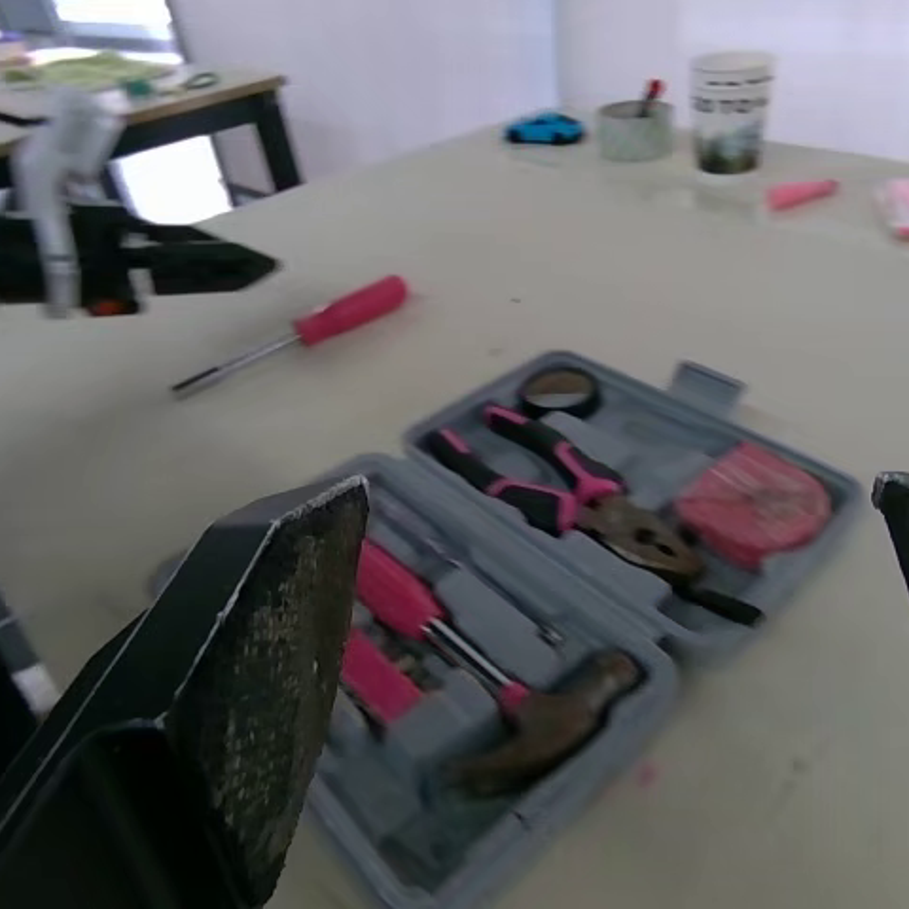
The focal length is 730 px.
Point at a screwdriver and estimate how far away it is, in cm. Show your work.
Pixel: (381, 298)
Opposite edges: (175, 393), (405, 286)
Size in pixels = √((405 − 175)² + (393 − 286)²) = 254 px
Actual size ≈ 17.4 cm
Depth = focal length × actual size ÷ size in pixels = 730 × 17.4 ÷ 254 = 50.0 cm
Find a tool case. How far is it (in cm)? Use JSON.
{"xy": [536, 597], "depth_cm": 29.3}
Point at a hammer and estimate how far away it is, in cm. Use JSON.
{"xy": [553, 724], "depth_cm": 24.7}
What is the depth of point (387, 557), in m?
0.316
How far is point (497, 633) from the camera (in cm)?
28.0
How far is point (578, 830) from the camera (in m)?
0.236
